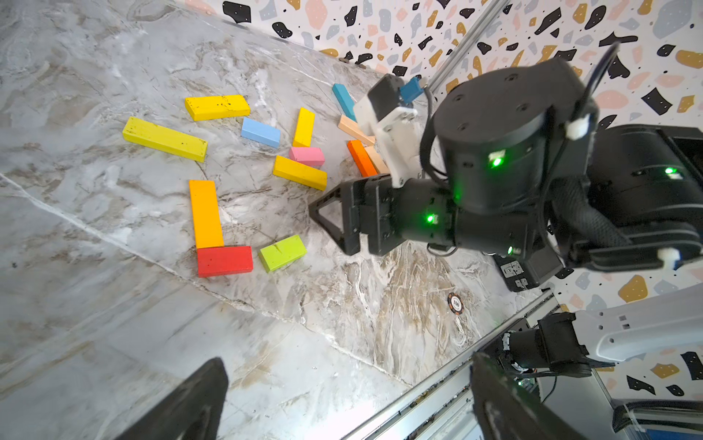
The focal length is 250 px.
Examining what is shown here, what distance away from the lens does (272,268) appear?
12.71 inches

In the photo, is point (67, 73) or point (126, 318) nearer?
point (126, 318)

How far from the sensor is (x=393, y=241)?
0.234 meters

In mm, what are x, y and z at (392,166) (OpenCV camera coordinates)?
(41, -53, 223)

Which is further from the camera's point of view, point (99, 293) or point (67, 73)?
point (67, 73)

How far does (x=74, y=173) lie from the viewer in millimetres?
273

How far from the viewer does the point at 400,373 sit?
1.197 feet

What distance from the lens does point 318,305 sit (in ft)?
1.136

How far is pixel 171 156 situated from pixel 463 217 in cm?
36.8

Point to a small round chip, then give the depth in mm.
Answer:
[456, 304], 483 mm

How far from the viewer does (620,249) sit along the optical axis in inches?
5.62

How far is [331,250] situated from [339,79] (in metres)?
0.437

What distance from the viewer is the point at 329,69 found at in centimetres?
61.0

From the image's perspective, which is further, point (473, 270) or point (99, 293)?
point (473, 270)

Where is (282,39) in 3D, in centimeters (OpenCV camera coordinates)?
(-14.9, -40.9, 56.8)

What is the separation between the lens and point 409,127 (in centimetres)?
22.5

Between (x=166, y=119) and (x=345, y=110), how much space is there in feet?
1.135

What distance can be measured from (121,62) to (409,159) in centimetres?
43.6
